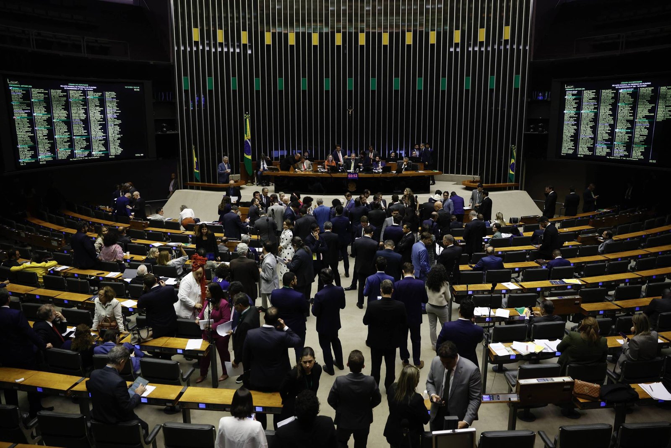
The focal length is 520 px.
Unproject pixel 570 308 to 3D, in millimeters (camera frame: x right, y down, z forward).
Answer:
(3142, 1134, 6938)

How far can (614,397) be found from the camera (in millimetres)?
4879

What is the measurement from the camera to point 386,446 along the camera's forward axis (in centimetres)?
507

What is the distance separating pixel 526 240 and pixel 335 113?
1077cm

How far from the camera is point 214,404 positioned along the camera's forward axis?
15.6 ft

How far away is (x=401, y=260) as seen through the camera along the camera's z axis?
750 cm

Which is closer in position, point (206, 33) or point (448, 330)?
point (448, 330)

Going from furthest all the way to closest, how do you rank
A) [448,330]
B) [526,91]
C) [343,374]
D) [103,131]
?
1. [526,91]
2. [103,131]
3. [343,374]
4. [448,330]

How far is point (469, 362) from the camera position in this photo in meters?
4.34

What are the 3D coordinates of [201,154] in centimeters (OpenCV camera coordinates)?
(-495, -257, 1914)

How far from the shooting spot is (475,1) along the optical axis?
18531 millimetres

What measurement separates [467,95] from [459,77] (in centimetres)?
73

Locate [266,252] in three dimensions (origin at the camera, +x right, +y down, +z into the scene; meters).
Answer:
(-1.00, 0.42, 7.54)

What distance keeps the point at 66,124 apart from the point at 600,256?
1329 centimetres

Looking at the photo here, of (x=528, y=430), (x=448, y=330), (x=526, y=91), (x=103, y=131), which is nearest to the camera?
(x=528, y=430)

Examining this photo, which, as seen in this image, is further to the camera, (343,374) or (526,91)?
(526,91)

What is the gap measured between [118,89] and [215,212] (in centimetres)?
455

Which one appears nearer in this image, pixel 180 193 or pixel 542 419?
pixel 542 419

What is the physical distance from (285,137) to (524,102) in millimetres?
8776

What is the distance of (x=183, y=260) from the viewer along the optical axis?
8555mm

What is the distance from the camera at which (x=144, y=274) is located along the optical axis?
731cm

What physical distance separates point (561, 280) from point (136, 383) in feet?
21.0

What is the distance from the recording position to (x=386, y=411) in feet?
18.7
